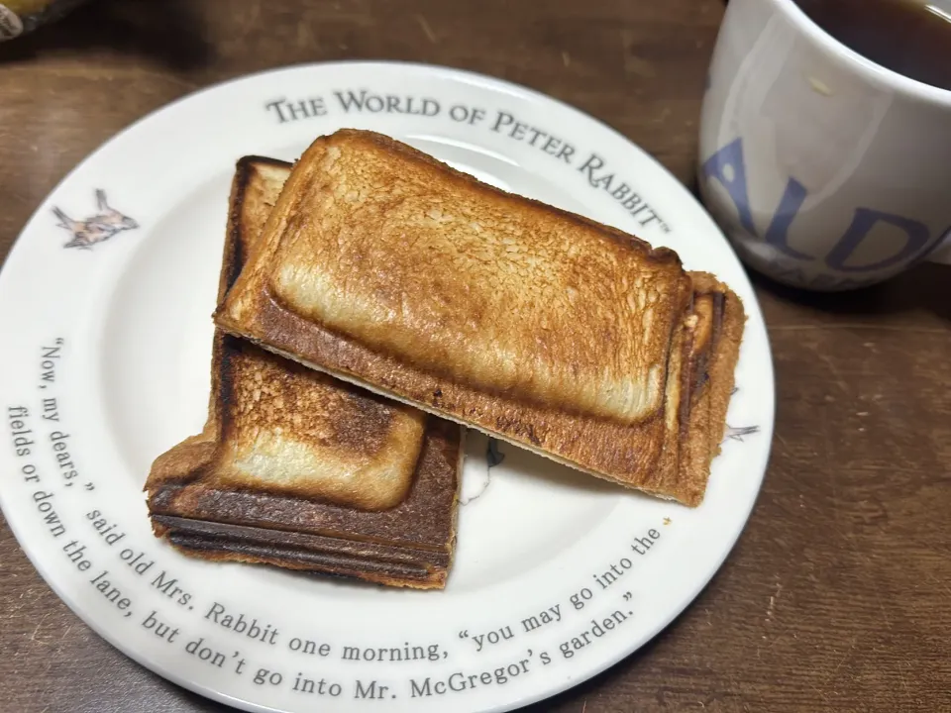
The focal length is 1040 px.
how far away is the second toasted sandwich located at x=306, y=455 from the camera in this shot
Close to 25.7 cm.

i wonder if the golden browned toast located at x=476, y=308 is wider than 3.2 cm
Yes

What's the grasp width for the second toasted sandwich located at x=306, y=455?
6.6 cm wide.

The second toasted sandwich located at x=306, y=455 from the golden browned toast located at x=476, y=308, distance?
About 5.6 cm.

